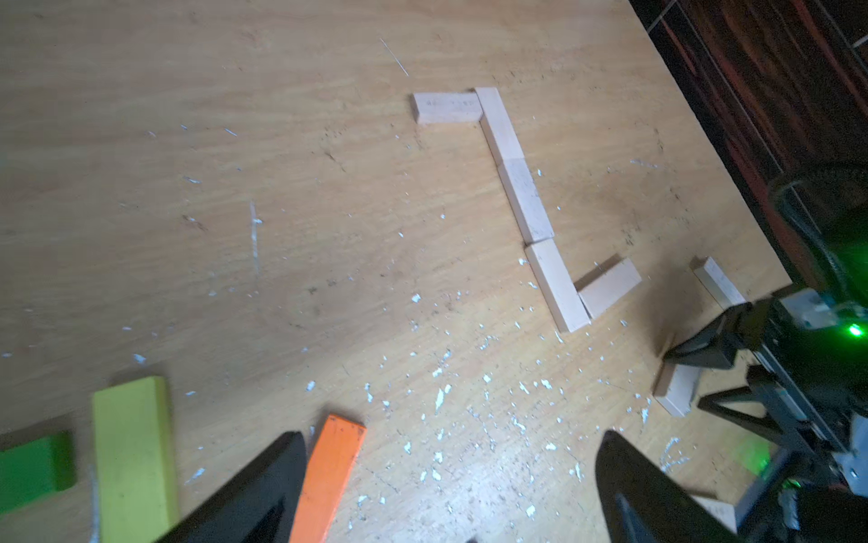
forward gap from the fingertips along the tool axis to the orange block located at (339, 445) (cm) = 7.4
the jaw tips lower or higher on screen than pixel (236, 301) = lower
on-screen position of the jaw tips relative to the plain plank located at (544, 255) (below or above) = below
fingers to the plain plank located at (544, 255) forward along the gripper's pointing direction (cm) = 22.4
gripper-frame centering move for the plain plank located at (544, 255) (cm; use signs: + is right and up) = [10.2, -3.7]
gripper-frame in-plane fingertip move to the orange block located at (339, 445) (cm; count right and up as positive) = [-7.2, -10.5]
